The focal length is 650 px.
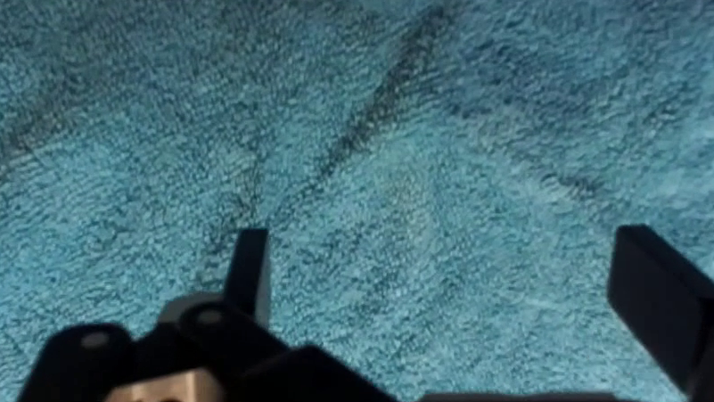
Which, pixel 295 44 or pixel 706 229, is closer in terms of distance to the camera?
pixel 295 44

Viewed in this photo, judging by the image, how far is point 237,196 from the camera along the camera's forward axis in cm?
19.5

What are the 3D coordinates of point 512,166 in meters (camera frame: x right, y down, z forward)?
(0.047, -0.011, 0.202)

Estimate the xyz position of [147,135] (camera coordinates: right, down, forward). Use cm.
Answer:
(-6.1, -1.9, 18.6)

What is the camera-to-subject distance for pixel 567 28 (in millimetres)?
192

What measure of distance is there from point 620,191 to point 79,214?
166 mm

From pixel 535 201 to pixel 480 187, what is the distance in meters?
0.018

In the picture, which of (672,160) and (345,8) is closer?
(345,8)

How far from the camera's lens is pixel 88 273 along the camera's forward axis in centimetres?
19.8

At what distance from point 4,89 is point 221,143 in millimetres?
62

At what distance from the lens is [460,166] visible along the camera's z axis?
0.656 ft

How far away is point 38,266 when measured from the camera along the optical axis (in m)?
0.195

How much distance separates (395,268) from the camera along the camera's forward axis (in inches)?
8.15

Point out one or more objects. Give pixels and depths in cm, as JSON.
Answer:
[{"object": "towel", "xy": [370, 104], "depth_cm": 19.0}]

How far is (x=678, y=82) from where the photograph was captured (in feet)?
0.661

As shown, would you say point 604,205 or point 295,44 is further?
point 604,205

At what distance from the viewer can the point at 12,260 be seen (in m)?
0.193

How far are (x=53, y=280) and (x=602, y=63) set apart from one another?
178 millimetres
